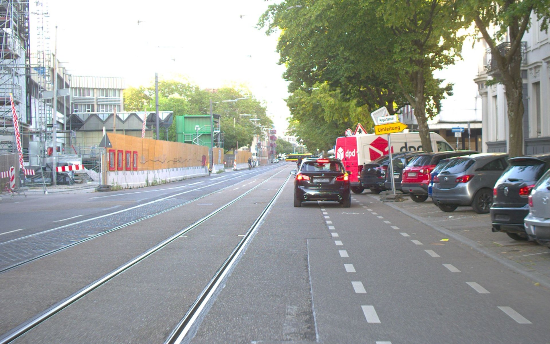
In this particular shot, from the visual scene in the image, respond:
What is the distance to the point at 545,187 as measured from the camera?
14.0m

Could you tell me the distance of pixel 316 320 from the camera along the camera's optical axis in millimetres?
9361

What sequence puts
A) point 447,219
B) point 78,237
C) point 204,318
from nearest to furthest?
point 204,318 → point 78,237 → point 447,219

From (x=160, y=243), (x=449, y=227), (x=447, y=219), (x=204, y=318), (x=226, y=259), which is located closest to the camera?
(x=204, y=318)

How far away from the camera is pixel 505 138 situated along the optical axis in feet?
159

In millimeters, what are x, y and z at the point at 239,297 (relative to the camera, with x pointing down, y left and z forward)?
(1426, 374, 10952)

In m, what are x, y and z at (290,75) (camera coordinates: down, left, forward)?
(-4.58, -0.87, 48.51)

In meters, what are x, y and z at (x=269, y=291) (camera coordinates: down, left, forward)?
(1.42, 0.04, 11.43)

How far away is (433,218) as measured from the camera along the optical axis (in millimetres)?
24180

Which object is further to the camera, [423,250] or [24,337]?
[423,250]

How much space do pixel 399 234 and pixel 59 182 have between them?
3981 cm

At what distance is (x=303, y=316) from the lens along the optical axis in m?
9.64

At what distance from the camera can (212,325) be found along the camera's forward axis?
356 inches

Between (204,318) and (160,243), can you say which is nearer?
(204,318)

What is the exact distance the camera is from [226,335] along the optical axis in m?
8.57

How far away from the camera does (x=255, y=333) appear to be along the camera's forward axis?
8.63 metres

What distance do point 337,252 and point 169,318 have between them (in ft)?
22.5

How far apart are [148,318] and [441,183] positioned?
16.9 meters

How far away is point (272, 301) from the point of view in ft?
34.7

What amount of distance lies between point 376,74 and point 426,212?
1455 centimetres

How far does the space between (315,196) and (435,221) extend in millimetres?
7700

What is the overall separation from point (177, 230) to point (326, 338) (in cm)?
1304

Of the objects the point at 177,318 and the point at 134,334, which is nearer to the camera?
the point at 134,334
